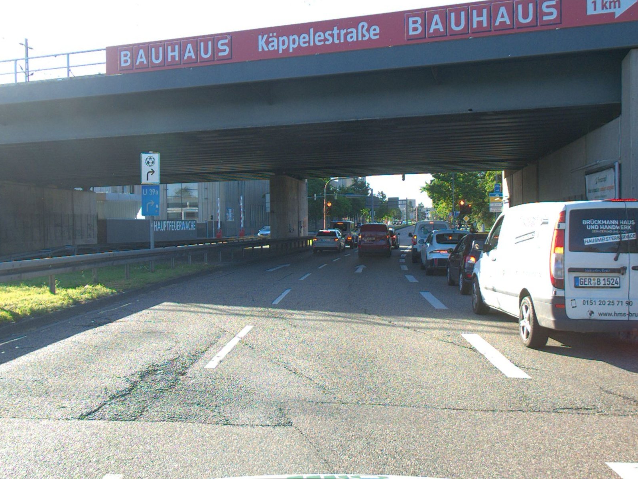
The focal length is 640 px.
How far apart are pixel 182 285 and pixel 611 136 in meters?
14.1

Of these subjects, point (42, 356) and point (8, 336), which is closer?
point (42, 356)

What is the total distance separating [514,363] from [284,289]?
806 centimetres

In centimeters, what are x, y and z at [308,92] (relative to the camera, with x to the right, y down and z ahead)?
(-38, -507, 2323)

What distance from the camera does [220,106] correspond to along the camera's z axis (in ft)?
79.5

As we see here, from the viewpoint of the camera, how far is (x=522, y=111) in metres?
22.0

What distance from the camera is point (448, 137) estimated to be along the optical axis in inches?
1131

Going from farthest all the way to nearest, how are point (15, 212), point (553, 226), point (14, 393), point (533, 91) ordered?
point (15, 212) → point (533, 91) → point (553, 226) → point (14, 393)

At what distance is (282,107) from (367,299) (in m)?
12.2

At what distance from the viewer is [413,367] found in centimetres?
692

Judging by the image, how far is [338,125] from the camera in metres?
24.7

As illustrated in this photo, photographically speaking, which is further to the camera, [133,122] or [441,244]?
[133,122]

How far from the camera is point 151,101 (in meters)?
25.2

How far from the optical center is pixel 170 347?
7709 millimetres

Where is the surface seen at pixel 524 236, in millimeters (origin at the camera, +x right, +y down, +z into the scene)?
(2915, -36, 9229)

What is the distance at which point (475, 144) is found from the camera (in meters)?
31.3

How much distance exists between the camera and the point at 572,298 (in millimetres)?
7826

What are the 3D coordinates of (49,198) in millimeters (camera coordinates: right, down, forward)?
(-21028, -3026, 49790)

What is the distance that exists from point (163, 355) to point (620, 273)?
17.8 ft

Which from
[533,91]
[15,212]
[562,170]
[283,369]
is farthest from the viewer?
[15,212]

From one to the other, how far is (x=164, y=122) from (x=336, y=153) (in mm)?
11874

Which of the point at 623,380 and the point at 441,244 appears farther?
the point at 441,244

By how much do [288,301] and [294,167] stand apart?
1245 inches
